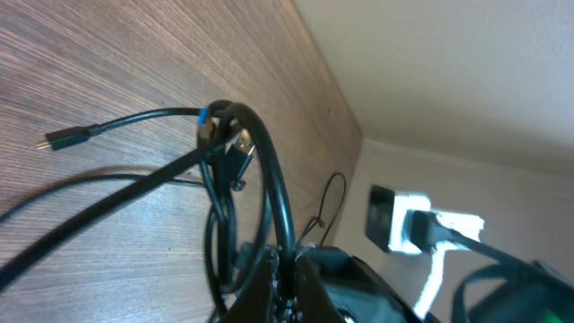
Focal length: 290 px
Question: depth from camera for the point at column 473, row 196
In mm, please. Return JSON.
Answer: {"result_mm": 800}

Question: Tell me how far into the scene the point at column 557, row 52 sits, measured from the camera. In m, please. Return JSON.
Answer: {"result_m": 0.369}

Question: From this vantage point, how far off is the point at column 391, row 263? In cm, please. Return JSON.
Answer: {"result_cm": 19.2}

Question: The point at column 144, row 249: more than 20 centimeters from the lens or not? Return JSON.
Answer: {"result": true}

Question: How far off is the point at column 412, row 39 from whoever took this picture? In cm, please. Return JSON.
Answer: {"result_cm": 43.5}

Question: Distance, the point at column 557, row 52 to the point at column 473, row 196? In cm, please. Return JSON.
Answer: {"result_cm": 51.9}

